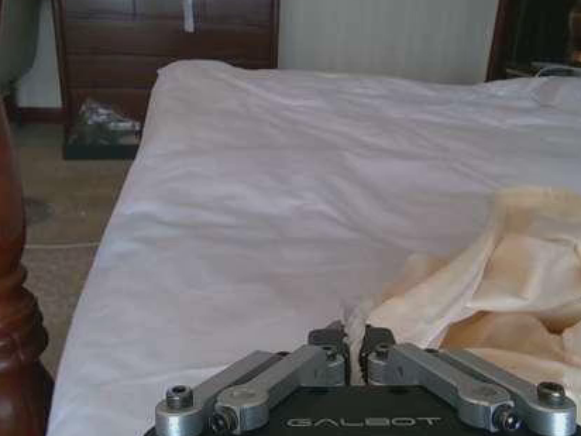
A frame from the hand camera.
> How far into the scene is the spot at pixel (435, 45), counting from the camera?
Around 148.5 in.
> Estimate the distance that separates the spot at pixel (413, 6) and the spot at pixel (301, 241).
Around 137.4 in.
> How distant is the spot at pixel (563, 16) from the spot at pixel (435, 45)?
Around 33.7 in.
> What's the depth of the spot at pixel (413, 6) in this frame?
Around 143.5 in.
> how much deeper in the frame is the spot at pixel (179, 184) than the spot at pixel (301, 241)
Around 5.6 in.
